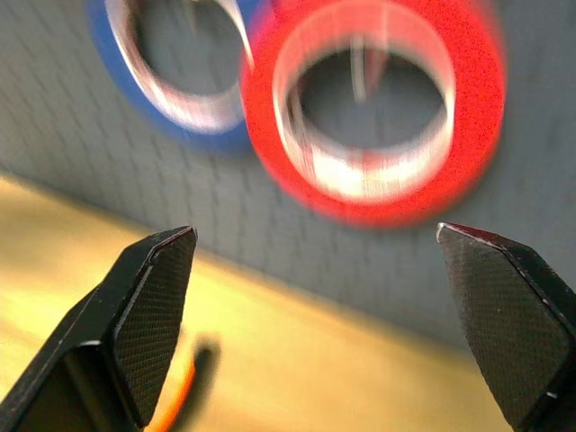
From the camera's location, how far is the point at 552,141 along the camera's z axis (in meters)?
0.172

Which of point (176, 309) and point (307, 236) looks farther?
point (307, 236)

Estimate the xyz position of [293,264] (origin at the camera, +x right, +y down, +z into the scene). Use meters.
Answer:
(0.008, 0.047, 0.328)

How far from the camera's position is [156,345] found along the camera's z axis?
2.85 inches

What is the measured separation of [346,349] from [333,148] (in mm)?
175

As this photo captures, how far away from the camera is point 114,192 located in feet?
1.162

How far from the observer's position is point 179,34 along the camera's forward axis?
20.2 cm

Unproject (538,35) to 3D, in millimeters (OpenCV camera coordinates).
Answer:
(106, -74, 147)

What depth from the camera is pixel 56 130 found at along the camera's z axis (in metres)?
0.321

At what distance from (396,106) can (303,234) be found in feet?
0.481

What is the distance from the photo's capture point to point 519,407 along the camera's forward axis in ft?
0.220

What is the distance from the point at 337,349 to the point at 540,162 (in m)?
0.197

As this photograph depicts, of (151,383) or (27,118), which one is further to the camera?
(27,118)

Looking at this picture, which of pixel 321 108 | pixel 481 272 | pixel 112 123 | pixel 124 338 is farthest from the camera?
pixel 112 123

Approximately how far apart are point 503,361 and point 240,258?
10.75 inches

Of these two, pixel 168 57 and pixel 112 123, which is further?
pixel 112 123

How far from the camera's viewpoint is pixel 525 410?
66mm

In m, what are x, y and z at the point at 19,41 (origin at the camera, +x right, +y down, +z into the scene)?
(-0.197, -0.126, 0.258)

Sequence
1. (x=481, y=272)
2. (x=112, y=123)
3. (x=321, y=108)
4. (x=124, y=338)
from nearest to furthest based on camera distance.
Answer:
(x=124, y=338) < (x=481, y=272) < (x=321, y=108) < (x=112, y=123)

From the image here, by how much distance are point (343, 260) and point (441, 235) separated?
205mm

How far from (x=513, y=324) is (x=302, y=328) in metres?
0.243

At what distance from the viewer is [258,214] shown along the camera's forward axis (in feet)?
0.991

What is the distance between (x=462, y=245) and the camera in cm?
9.1
